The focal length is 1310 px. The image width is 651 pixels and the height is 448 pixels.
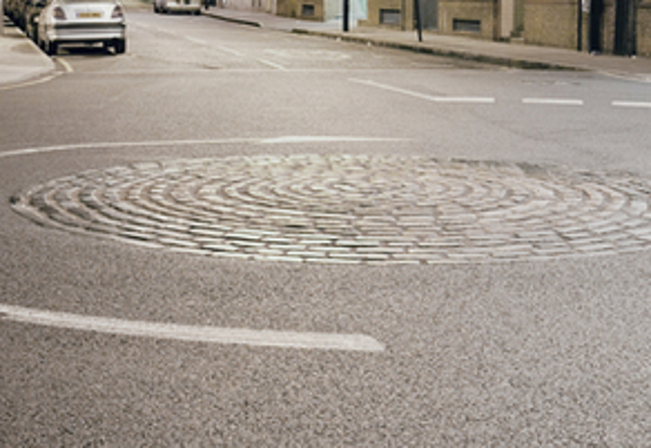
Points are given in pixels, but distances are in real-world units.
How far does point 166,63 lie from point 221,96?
8.08 meters

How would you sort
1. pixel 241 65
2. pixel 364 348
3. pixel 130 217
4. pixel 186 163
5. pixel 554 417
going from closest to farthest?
pixel 554 417
pixel 364 348
pixel 130 217
pixel 186 163
pixel 241 65

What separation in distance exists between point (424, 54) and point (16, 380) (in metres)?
25.7

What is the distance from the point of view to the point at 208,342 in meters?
5.54

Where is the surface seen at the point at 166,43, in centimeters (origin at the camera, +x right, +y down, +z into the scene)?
(-414, -469, 3383)

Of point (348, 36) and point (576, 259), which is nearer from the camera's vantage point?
point (576, 259)

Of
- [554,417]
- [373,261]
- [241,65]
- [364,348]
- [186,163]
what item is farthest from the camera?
[241,65]

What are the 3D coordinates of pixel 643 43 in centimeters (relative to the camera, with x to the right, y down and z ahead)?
(689, -390, 2791)

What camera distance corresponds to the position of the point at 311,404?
4724 mm

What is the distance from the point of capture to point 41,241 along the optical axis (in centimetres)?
770

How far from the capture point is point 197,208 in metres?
8.73

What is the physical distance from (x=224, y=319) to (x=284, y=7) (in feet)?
178

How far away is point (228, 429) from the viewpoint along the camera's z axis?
4.47 m

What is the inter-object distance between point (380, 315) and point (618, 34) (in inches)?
970

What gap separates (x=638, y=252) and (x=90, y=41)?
22946 millimetres

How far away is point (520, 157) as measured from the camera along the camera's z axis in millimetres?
11392

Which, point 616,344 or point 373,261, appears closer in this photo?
point 616,344

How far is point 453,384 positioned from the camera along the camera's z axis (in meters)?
4.94

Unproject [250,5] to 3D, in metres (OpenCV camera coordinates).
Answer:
(-3.97, -11.58, 68.80)

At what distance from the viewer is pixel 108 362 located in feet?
17.3

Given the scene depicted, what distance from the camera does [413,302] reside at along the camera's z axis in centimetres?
619

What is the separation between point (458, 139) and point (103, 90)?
7.85 meters

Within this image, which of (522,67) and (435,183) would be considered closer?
(435,183)
